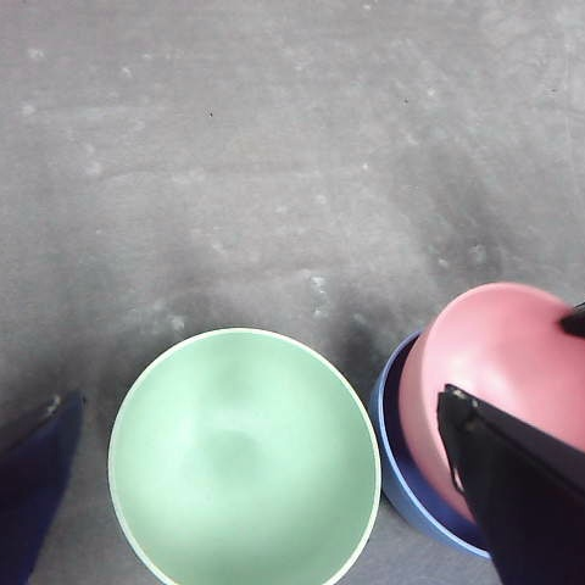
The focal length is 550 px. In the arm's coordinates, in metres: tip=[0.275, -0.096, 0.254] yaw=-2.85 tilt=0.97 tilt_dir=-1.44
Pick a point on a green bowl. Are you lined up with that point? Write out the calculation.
Green bowl: at (245, 457)
Spot straight below the gripper: (178, 551)
Gap right in the image ≈ 0.044 m
Gap up in the image ≈ 0.065 m
Image right, in the arm's axes = (cos(yaw), sin(yaw)) = (cos(-2.85), sin(-2.85)) = (-0.958, -0.287)
Image up, in the arm's axes = (-sin(yaw), cos(yaw)) = (0.287, -0.958)
Move = gap right × image right + gap up × image up = 0.044 × (-0.958, -0.287) + 0.065 × (0.287, -0.958) = (-0.023, -0.075) m
Goal = tip + move = (0.275, -0.096) + (-0.023, -0.075) = (0.252, -0.171) m
Length of the move = √((-0.023)² + (-0.075)²) = 0.078 m
Lined up (within 0.02 m)? 0.078 ≥ 0.02, so no
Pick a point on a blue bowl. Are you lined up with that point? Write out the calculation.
Blue bowl: at (407, 490)
Spot straight below the gripper: (178, 551)
Gap right in the image ≈ 0.126 m
Gap up in the image ≈ 0.032 m
Image right, in the arm's axes = (cos(yaw), sin(yaw)) = (cos(-2.85), sin(-2.85)) = (-0.958, -0.287)
Image up, in the arm's axes = (-sin(yaw), cos(yaw)) = (0.287, -0.958)
Move = gap right × image right + gap up × image up = 0.126 × (-0.958, -0.287) + 0.032 × (0.287, -0.958) = (-0.112, -0.067) m
Goal = tip + move = (0.275, -0.096) + (-0.112, -0.067) = (0.163, -0.163) m
Length of the move = √((-0.112)² + (-0.067)²) = 0.131 m
Lined up (within 0.02 m)? 0.131 ≥ 0.02, so no
